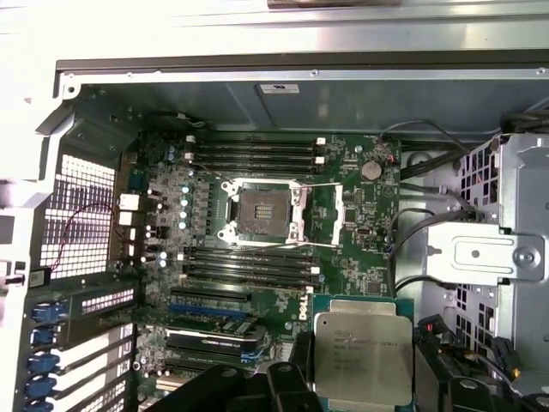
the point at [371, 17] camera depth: 38.5 cm
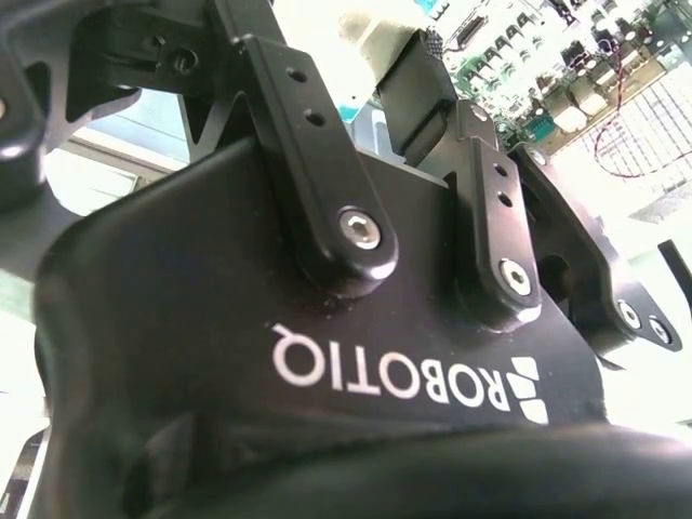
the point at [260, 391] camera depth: 6.6 cm
